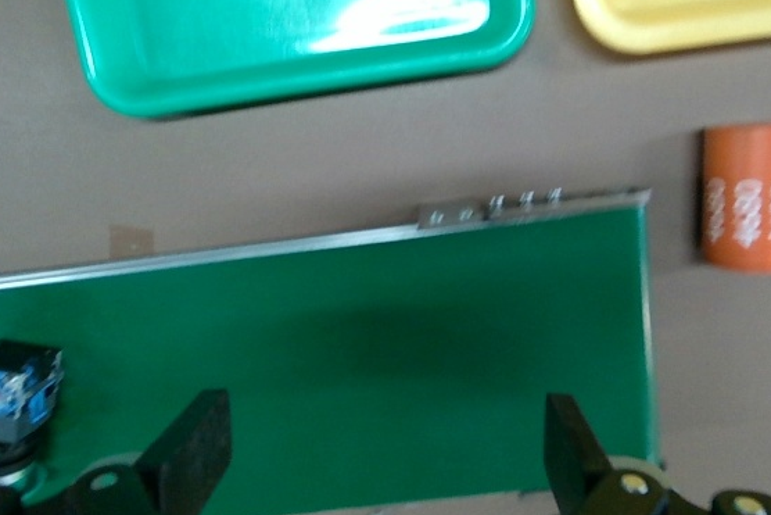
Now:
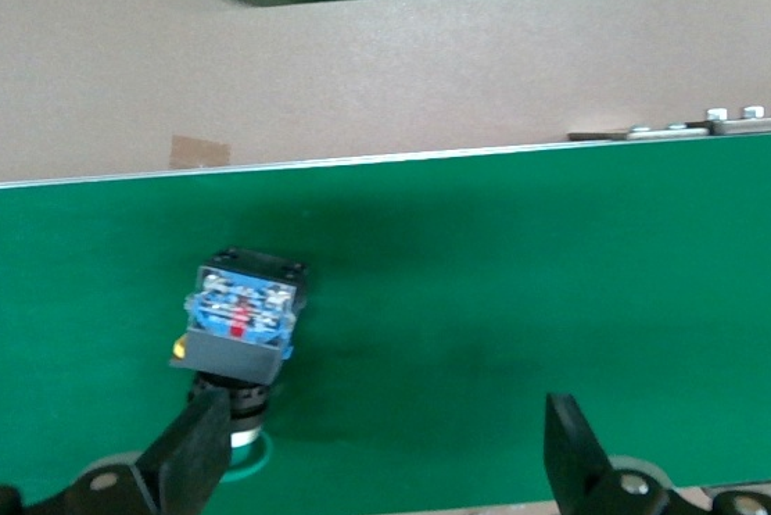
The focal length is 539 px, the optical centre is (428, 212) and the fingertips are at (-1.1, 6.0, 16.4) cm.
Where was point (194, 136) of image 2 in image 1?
[126, 225]
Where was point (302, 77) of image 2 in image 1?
[202, 175]
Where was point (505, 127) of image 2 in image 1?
[367, 205]
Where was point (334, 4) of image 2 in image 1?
[222, 117]
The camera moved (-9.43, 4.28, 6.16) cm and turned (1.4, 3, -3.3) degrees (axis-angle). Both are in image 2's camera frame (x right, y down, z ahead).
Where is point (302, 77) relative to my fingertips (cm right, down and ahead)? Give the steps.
Same point in image 1: (202, 175)
Lens distortion: small
With the camera's turn undone = (202, 175) rotated by (-1.4, -3, 3.3) degrees = (171, 173)
Shift in x = 171 − 302 = -131 px
Pixels from centre = 171 − 428 = -257 px
Depth = (focal length × move right − pixels from centre × move ahead) / shift = (539 × (-9.43) − (-257) × 6.16) / (-131) = (-5082.77 − (-1583.12)) / (-131) = -3499.65 / (-131) = 26.7 cm
Right of the camera = (x − centre x) × depth / focal length = (302 − 428) × 26.7 / 539 = -6.2 cm
Down from the camera = (y − centre y) × depth / focal length = (77 − 212) × 26.7 / 539 = -6.7 cm
From the fingertips = (right, down, depth) − fingertips = (-6.2, -6.7, 26.7) − (-1.1, 6.0, 16.4) = (-5.1, -12.7, 10.3) cm
Between the fingers? no
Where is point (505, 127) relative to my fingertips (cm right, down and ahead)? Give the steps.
Same point in image 1: (367, 205)
Lens distortion: small
With the camera's turn undone = (367, 205) rotated by (-1.4, -3, 3.3) degrees = (338, 214)
Shift in x = 338 − 505 = -167 px
Pixels from centre = 338 − 428 = -90 px
Depth = (focal length × move right − pixels from centre × move ahead) / shift = (539 × (-9.43) − (-90) × 6.16) / (-167) = (-5082.77 − (-554.4)) / (-167) = -4528.37 / (-167) = 27.1 cm
Right of the camera = (x − centre x) × depth / focal length = (505 − 428) × 27.1 / 539 = 3.9 cm
Down from the camera = (y − centre y) × depth / focal length = (127 − 212) × 27.1 / 539 = -4.3 cm
From the fingertips = (right, down, depth) − fingertips = (3.9, -4.3, 27.1) − (-1.1, 6.0, 16.4) = (5.0, -10.3, 10.7) cm
Between the fingers? no
